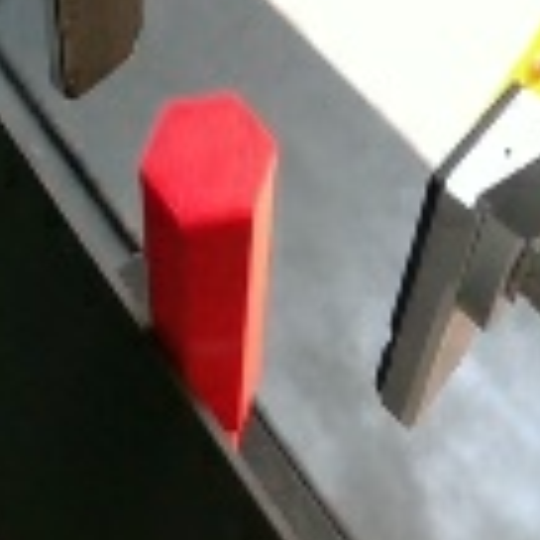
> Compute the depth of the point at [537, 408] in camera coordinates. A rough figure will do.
about 42 cm
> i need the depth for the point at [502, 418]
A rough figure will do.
about 41 cm
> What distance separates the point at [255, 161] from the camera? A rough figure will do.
about 13 cm
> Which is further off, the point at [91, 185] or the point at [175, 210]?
the point at [91, 185]
